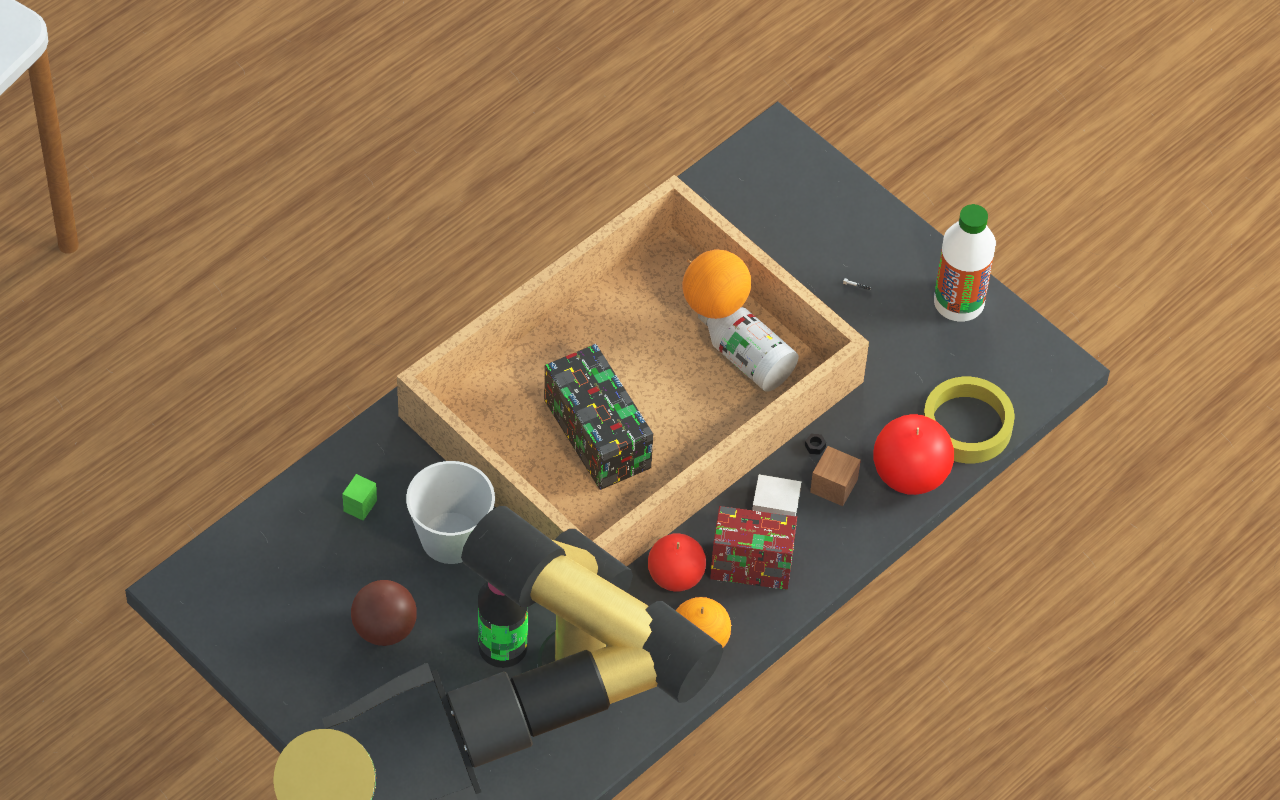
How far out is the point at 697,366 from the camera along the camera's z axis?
154.12 inches

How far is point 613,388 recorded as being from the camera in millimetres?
3813

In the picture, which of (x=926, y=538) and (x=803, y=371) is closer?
(x=803, y=371)

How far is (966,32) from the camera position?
5320 millimetres

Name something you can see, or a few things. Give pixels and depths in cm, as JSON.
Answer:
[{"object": "block", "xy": [835, 476], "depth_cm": 379.8}, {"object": "bottle", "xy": [752, 348], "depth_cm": 386.9}]

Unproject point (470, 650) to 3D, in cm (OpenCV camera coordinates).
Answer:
(-17.3, 25.5, 371.1)

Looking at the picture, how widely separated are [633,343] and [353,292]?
116.4cm

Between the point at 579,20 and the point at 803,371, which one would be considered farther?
the point at 579,20

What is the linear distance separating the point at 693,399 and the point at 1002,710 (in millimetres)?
975

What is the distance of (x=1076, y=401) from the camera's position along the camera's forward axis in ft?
12.85

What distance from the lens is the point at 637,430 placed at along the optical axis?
12.415 feet

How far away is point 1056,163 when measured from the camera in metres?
5.19

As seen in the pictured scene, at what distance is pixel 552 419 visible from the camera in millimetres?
3870

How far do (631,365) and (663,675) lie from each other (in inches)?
25.61

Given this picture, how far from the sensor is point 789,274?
12.789ft

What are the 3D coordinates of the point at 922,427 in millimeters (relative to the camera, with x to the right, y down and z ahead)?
(294, 29, 3789)

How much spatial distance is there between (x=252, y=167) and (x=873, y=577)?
163.8 cm

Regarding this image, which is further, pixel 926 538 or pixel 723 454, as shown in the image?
pixel 926 538
